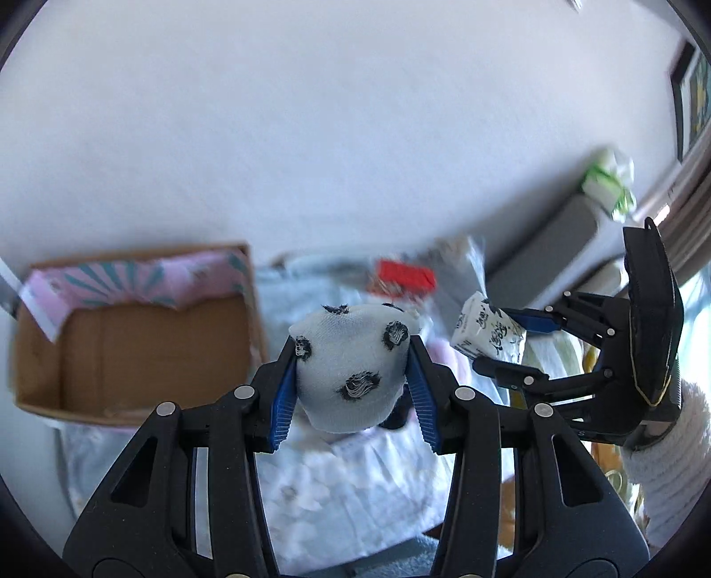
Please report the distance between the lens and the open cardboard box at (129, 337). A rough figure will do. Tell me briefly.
The distance between the lens and the open cardboard box at (129, 337) is 28 cm.

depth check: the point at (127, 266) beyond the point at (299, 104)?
yes

